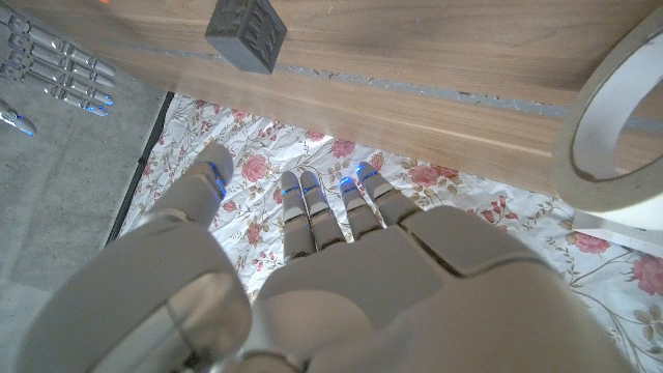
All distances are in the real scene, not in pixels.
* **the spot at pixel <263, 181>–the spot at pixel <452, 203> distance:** 48.1 centimetres
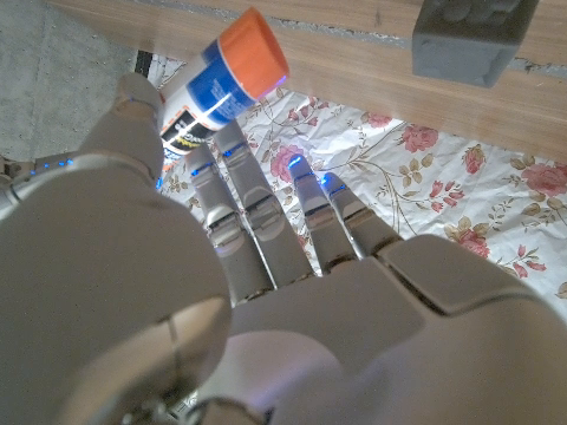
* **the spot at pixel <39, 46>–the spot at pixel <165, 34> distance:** 34.2 centimetres
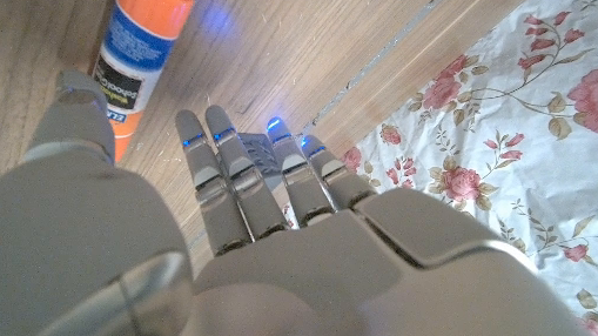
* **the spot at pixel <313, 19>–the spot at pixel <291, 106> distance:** 9.8 centimetres
